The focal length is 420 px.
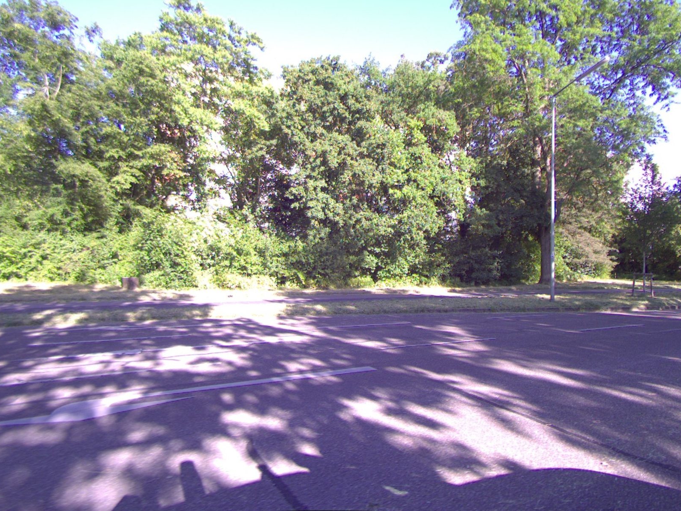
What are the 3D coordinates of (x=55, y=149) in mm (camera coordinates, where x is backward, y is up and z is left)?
(-21083, 5220, 14621)

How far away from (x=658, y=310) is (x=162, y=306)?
17157mm

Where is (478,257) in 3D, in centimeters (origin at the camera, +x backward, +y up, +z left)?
(-2632, -12, -856)

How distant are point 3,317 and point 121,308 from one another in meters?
2.65

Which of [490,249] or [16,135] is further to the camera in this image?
[490,249]

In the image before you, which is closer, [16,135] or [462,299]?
[462,299]

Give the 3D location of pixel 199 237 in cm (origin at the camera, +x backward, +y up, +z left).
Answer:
(-2073, 85, 703)

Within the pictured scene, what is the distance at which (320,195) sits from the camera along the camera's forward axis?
21.1 m

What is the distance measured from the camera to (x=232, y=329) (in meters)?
9.33

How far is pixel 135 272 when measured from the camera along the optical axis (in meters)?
19.4

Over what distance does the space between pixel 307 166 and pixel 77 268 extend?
12363 millimetres

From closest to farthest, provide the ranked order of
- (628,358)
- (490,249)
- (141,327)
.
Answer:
(628,358), (141,327), (490,249)

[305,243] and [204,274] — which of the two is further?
[305,243]

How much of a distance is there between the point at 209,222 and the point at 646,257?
60.2m

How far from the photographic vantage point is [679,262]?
179 ft

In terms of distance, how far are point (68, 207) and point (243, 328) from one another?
61.8 ft

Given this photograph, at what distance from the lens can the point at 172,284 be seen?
19.1m

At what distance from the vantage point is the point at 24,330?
28.7 ft

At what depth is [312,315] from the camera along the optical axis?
12259 mm

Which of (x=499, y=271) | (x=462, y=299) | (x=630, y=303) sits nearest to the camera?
(x=462, y=299)

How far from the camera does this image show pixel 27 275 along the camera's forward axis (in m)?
19.4

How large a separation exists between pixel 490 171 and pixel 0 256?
26.9m

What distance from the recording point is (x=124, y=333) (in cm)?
858
